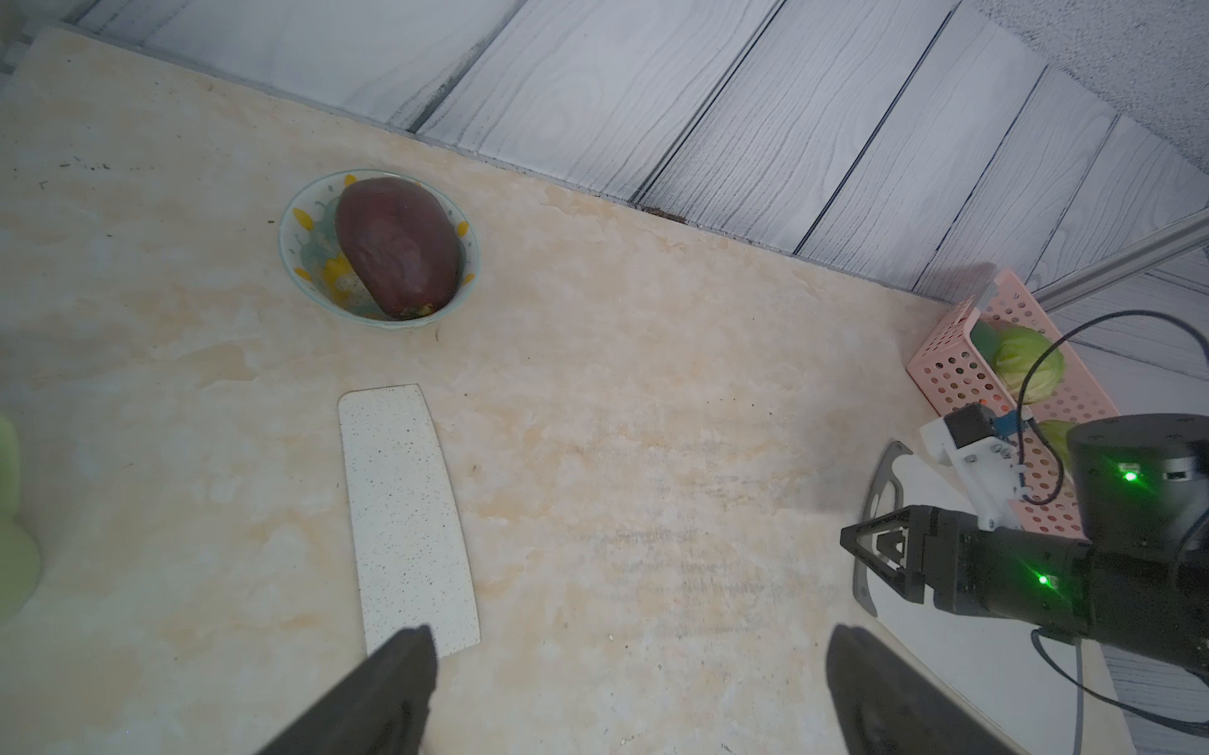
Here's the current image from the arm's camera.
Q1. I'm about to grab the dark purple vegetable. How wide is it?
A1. Probably around 0.068 meters.

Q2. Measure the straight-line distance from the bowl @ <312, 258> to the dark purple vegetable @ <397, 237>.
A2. I'd say 0.066 meters.

